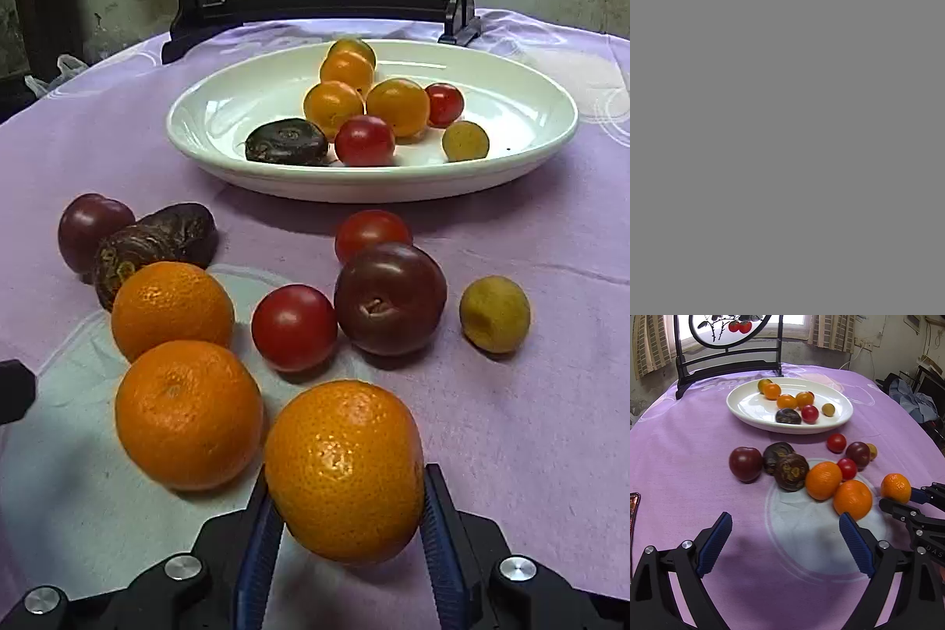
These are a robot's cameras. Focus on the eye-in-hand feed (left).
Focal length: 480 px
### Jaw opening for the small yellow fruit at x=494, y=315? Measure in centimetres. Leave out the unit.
2.6

